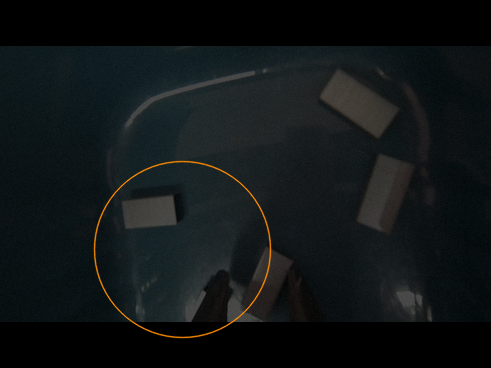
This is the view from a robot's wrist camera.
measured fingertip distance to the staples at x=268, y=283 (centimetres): 0.6
